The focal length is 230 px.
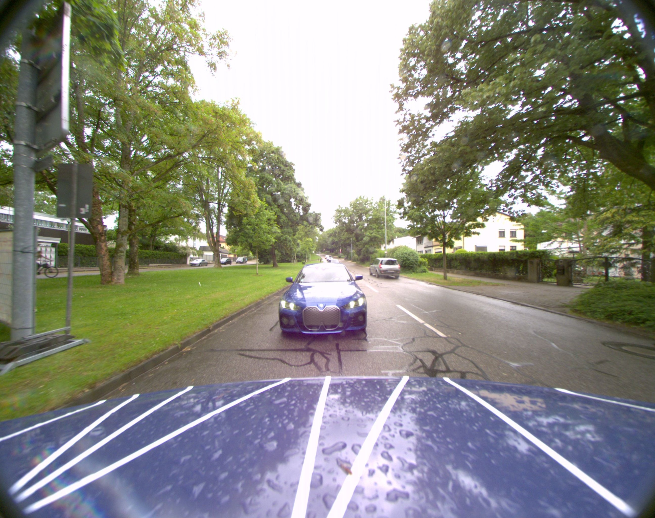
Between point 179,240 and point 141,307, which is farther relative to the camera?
point 179,240

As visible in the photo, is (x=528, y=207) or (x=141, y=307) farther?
(x=528, y=207)

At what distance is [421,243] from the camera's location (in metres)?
54.4

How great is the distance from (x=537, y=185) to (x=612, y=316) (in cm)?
697

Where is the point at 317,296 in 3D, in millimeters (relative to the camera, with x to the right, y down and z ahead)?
(-252, 747, 5004)

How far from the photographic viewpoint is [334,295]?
15.9ft

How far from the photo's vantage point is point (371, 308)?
765 cm

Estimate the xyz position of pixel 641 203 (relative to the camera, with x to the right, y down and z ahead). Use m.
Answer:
(10.58, -1.95, 7.77)

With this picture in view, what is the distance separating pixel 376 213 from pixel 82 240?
42.7 meters

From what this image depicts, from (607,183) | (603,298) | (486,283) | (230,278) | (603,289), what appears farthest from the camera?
(230,278)

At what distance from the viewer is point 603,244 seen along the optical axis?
13.1 metres

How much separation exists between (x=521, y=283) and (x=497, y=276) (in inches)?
72.7

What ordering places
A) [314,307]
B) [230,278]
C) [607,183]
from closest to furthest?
[314,307] → [607,183] → [230,278]

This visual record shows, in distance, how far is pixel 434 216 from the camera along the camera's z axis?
45.7 feet

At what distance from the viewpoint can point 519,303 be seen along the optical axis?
8529 mm

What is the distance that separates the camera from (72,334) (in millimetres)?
4580

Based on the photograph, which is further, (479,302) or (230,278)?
(230,278)

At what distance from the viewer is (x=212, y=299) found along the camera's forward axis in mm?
8344

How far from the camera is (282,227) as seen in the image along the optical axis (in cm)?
3100

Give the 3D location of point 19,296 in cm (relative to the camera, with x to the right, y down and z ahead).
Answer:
(-463, 51, 344)

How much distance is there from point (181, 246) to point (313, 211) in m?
31.7

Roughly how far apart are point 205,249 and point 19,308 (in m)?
65.4

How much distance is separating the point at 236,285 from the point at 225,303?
16.2 ft
